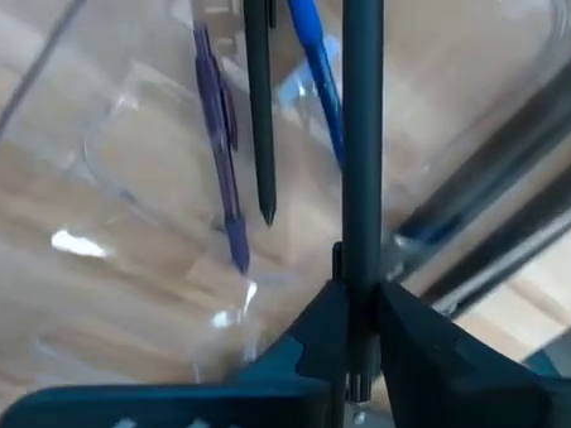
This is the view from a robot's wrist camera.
Operator: To point my fingers straight at the slim dark pen at column 214, row 94, up or down in my image?
Robot: Up.
Operator: Quick check: fingertips to the slim dark pen at column 214, row 94, along the approach axis, how far?
Robot: Approximately 117 millimeters.
Operator: In which lateral direction, left or right, does the slim dark pen at column 214, row 94 sit relative to the gripper?
Robot: Left.
